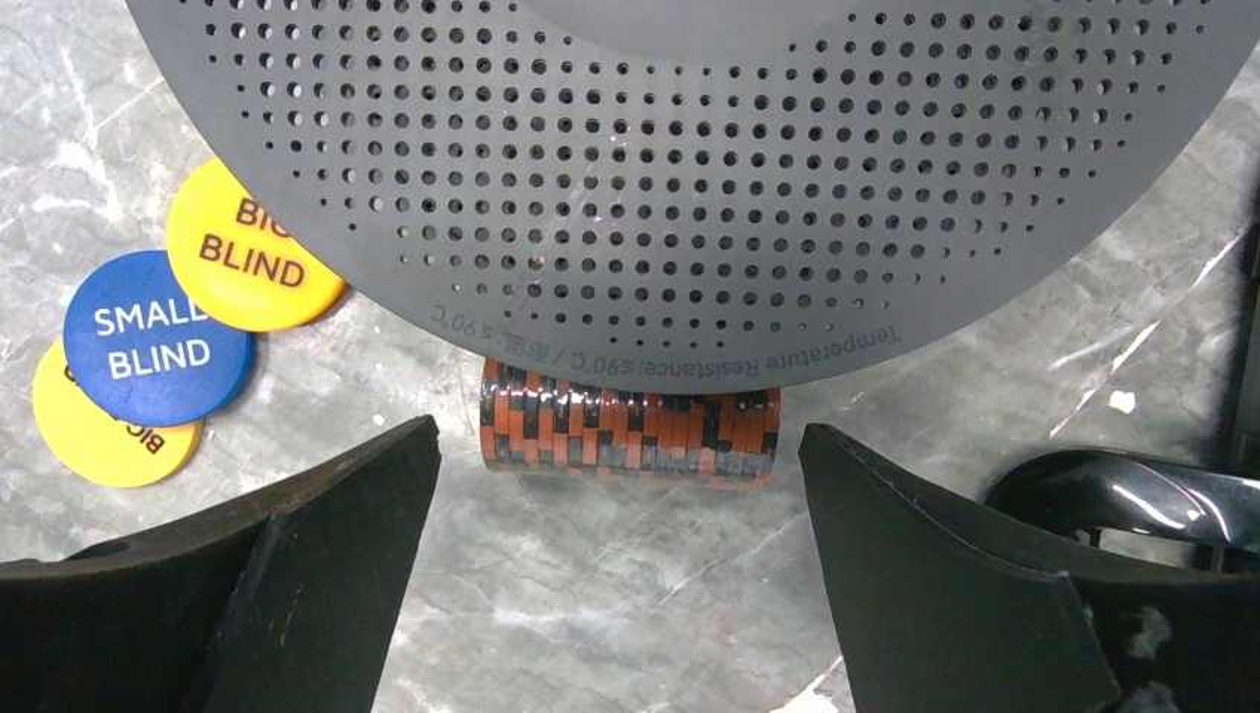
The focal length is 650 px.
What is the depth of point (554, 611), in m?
0.191
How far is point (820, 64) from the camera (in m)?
0.104
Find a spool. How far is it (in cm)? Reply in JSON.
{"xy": [562, 427], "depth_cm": 14.3}
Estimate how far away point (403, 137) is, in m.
0.107
